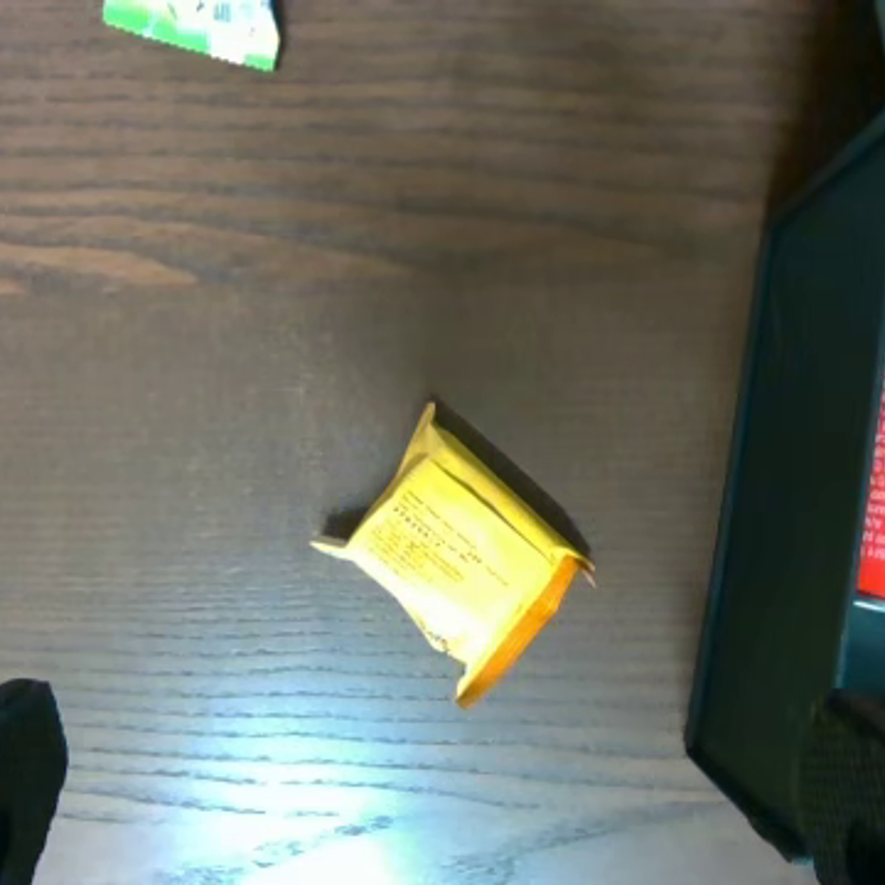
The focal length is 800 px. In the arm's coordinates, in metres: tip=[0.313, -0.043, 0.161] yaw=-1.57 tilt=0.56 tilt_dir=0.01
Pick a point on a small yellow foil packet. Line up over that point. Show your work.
Small yellow foil packet: at (453, 544)
Where the gripper would land: (423, 607)
Error right in the picture ≈ 0.009 m
Error up in the picture ≈ 0.018 m
Picture right, in the arm's axes = (cos(yaw), sin(yaw)) = (cos(-1.57), sin(-1.57)) = (0.001, -1.000)
Picture up, in the arm's axes = (-sin(yaw), cos(yaw)) = (1.000, 0.001)
Move = error right × picture right + error up × picture up = 0.009 × (0.001, -1.000) + 0.018 × (1.000, 0.001) = (0.018, -0.009) m
Goal = tip + move = (0.313, -0.043) + (0.018, -0.009) = (0.331, -0.052) m
Length of the move = √(0.018² + (-0.009)²) = 0.02012 m
Lined up already (within 0.02 m)? 0.02012 ≥ 0.02, so no
